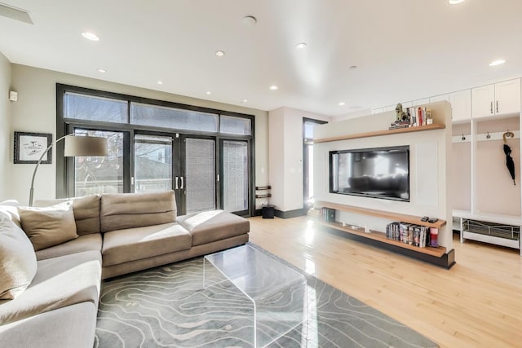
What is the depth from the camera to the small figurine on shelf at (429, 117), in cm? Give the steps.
Edges: (428, 109), (429, 124)
Real size parallel to the image plane ≈ 20.7 cm
Size in pixels = sqrt((429 - 428)^2 + (124 - 109)^2) = 15 px
Focal length ≈ 220 px
Distance = focal length * real size / size in pixels = 220 * 20.7 / 15 = 303.6 cm
